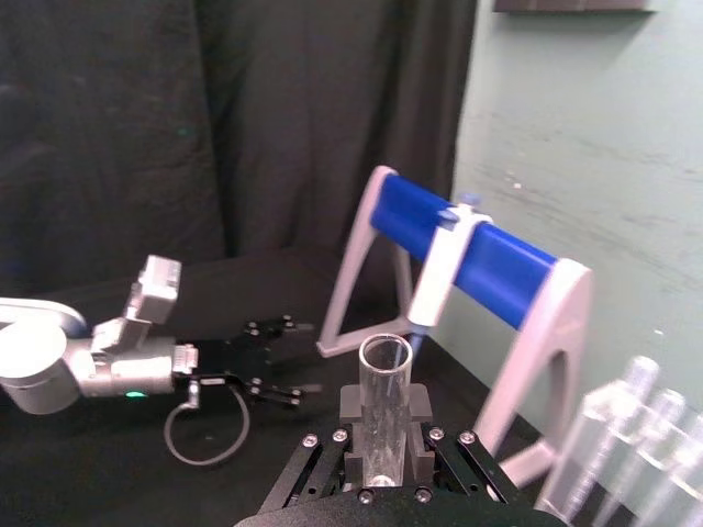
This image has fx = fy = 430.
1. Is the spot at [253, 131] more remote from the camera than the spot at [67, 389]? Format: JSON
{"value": true}
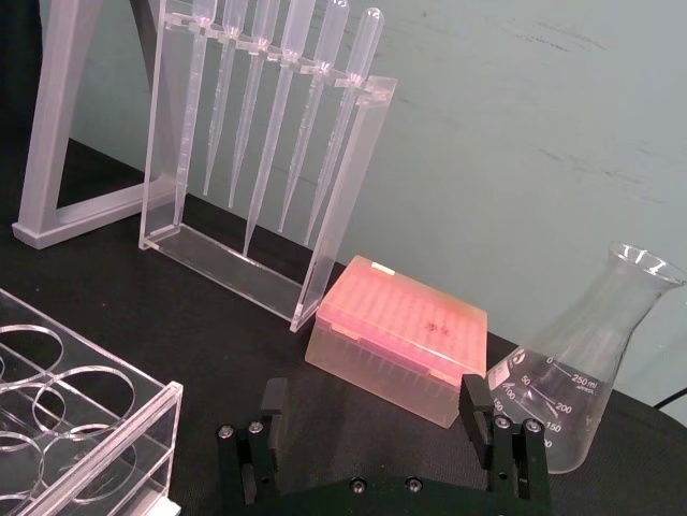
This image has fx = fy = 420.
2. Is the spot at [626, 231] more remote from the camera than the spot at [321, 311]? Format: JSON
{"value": true}
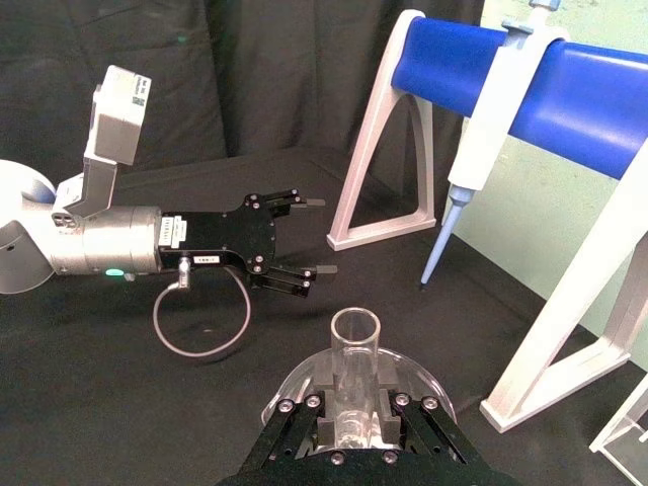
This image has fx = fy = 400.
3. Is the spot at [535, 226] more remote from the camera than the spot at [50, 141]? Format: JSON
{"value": true}
